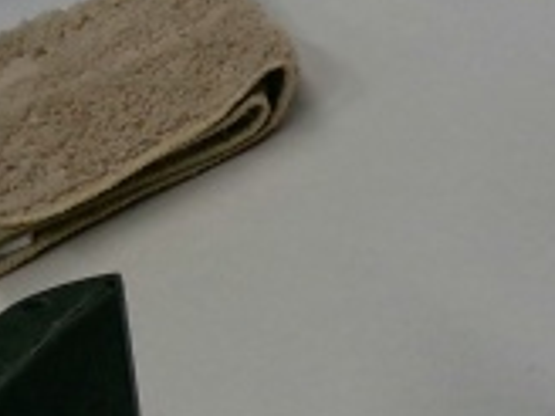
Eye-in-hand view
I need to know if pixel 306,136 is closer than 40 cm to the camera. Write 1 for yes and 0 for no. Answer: 1
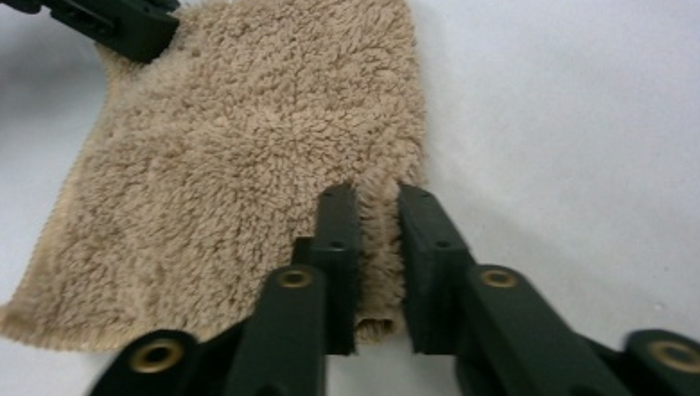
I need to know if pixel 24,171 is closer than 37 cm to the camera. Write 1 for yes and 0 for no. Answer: 1
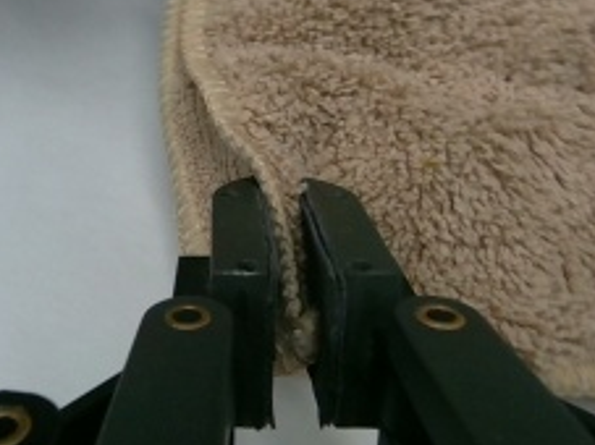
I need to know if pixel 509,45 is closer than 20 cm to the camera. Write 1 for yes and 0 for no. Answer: 1
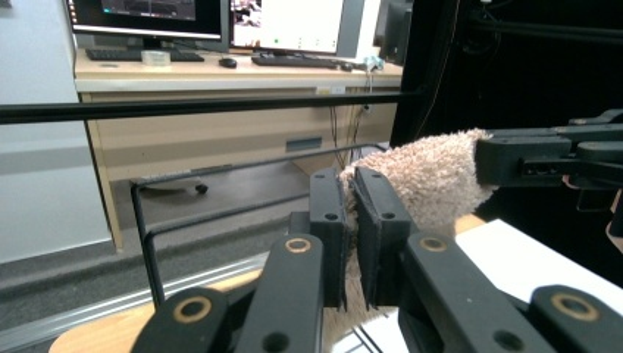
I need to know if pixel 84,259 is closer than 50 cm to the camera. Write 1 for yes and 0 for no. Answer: 0
